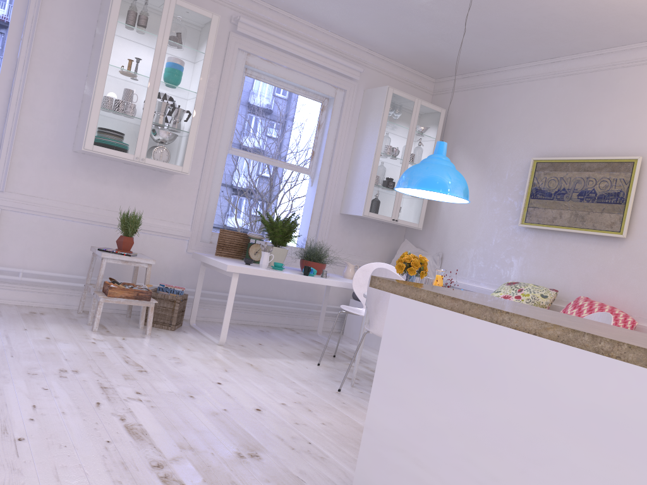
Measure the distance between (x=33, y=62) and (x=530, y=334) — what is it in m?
4.11

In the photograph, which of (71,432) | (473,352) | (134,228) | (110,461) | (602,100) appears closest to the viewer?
(473,352)

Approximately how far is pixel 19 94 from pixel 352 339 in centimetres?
361

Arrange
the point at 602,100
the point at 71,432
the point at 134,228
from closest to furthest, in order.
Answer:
the point at 71,432 → the point at 134,228 → the point at 602,100

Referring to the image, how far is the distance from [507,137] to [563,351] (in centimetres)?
428

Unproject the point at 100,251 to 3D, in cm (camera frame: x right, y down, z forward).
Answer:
(-164, 6, 412)

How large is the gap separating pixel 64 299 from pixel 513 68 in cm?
453

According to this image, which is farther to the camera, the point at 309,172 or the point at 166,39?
the point at 309,172

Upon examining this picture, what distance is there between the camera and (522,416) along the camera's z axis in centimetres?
155

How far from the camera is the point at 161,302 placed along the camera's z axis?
4.42 meters

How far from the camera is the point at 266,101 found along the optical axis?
5.41 meters

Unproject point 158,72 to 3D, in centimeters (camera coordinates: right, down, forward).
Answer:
(-127, -130, 429)

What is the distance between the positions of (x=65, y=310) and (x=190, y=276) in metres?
1.08

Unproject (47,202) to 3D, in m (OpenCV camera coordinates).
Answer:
(-2.13, -0.31, 4.33)

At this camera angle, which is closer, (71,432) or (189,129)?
(71,432)

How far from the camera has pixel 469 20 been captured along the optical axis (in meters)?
4.59

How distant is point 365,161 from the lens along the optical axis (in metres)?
5.62

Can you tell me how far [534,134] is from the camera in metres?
5.15

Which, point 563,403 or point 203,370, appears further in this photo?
point 203,370

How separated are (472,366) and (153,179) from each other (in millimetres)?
3700

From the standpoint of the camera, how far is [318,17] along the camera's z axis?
5.17 m

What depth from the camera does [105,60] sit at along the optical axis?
4076 millimetres

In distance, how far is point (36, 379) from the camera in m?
2.73
